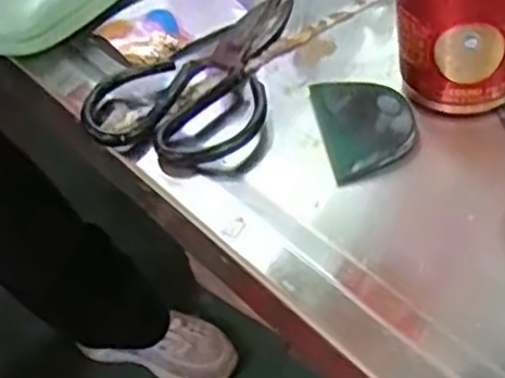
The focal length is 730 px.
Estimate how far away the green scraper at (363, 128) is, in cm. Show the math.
Opposite edges: (319, 133), (418, 133)
Physical span ≈ 6.0 cm
Span in pixels = 418 − 319 = 99 px
Distance = focal length × physical span / span in pixels = 730 × 6.0 / 99 = 44.2 cm
